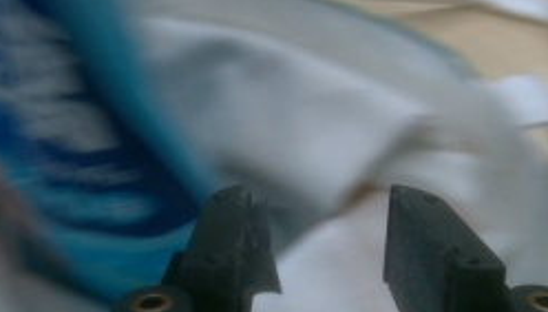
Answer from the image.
**Tell me the distance from the viewpoint to the spot at (188, 277). A rough figure will do. Tell me briefly.**
Looks like 0.07 metres.

**0.1 metres: is the spot at (491, 308) farther than that from the camera?**
no

**What's farther from the viewpoint: the spot at (489, 76) or the spot at (398, 3)? Tell me briefly.**
Probably the spot at (398, 3).

**what depth is the spot at (454, 253) at
A rough figure will do. Tell me briefly.**
I'd estimate 0.07 metres.

